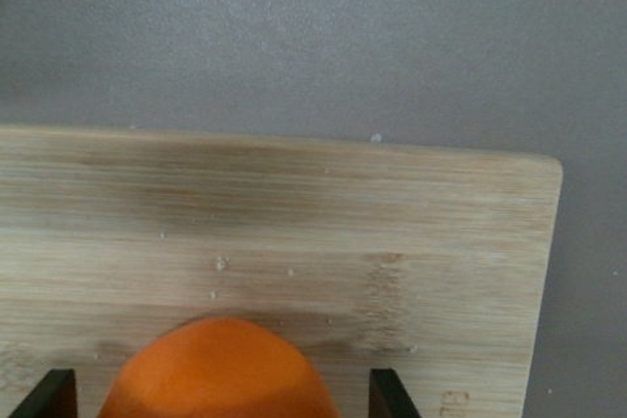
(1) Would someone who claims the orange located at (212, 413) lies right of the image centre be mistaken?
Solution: yes
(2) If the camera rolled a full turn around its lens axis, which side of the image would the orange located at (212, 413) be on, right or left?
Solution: left
